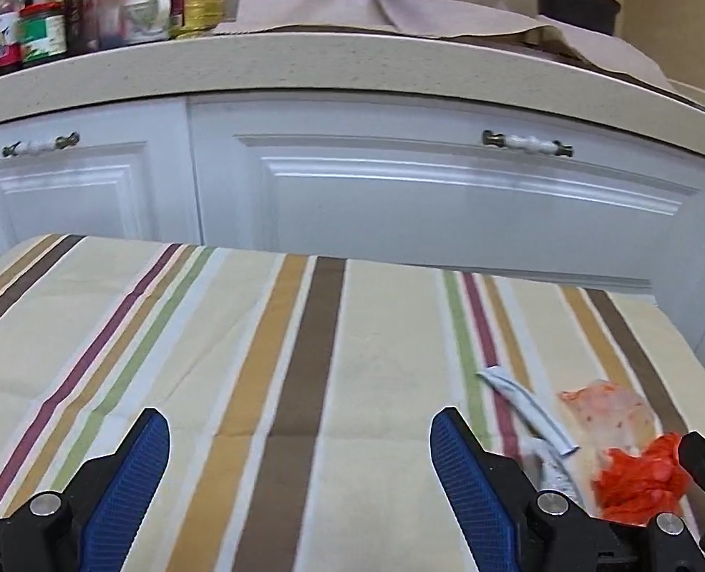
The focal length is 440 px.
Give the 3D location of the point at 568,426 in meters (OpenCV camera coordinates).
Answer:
(0.153, 0.095, 0.270)

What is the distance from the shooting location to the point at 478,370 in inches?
12.49

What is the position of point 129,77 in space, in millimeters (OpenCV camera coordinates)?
(-239, -236, 405)

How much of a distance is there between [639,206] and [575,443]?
1.448 feet

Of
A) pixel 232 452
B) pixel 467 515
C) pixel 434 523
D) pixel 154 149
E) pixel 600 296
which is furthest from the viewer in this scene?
pixel 154 149

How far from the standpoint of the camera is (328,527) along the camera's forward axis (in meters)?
0.205

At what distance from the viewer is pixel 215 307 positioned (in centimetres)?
36.3

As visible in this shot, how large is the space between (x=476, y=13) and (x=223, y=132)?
14.23 inches

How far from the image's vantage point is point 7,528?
53 mm

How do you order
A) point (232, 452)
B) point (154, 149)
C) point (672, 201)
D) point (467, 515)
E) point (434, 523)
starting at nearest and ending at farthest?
point (467, 515) → point (434, 523) → point (232, 452) → point (154, 149) → point (672, 201)

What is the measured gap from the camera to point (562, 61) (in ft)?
1.521

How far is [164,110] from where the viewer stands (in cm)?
43.9

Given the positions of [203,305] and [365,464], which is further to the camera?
[203,305]

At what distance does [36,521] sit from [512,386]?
11.54 inches

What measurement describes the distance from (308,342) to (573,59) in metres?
0.489

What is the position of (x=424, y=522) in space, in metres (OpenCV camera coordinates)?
(0.042, 0.126, 0.211)

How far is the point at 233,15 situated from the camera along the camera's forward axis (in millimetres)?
811

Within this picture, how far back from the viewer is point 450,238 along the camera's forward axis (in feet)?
1.808

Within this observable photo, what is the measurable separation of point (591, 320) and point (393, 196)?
0.874ft

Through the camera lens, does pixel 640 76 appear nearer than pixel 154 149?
No

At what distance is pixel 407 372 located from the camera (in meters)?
0.312

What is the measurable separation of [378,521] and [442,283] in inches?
10.02

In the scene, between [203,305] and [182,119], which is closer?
[203,305]
